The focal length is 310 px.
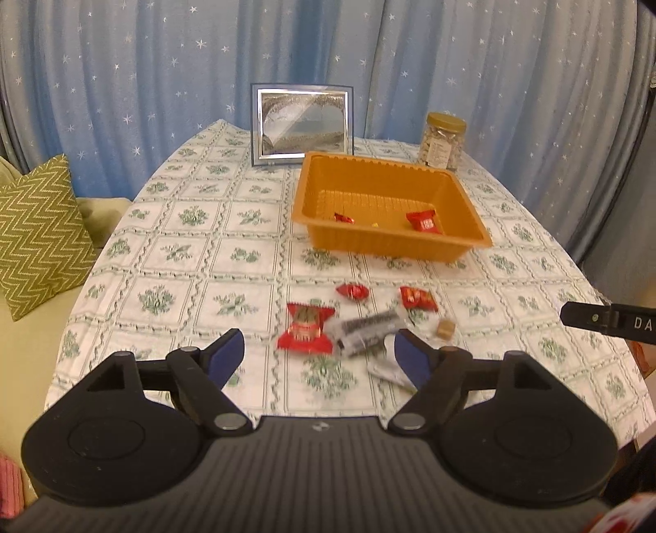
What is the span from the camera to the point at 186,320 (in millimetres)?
310

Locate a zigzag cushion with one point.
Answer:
(37, 234)

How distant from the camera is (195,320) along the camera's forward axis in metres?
0.31

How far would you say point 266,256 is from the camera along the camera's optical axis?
40.3 cm

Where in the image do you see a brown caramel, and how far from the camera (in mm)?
[446, 329], 318 mm

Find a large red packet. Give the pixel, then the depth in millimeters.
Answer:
(306, 328), 283 millimeters

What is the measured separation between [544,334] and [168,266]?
1.690 ft

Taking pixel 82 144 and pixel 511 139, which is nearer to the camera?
pixel 82 144

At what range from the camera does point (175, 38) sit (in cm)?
60.9

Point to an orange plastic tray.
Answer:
(312, 193)

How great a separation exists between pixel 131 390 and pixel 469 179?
0.76 meters

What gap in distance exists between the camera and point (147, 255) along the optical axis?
37.9cm

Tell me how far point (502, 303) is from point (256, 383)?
0.33 m

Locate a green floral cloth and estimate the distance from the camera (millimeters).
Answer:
(197, 254), 391 millimeters

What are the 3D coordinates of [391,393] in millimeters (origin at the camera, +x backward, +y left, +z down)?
(-268, -68, 128)

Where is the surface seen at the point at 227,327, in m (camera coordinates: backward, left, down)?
(-0.311, 0.099, 0.072)

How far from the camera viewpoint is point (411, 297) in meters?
0.35

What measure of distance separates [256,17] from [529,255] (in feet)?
2.80

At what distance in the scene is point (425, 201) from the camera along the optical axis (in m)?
0.54

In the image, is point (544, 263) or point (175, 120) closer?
point (544, 263)

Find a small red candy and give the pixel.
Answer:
(343, 218)

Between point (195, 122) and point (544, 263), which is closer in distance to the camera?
point (544, 263)

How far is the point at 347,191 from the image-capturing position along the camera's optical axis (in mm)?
535
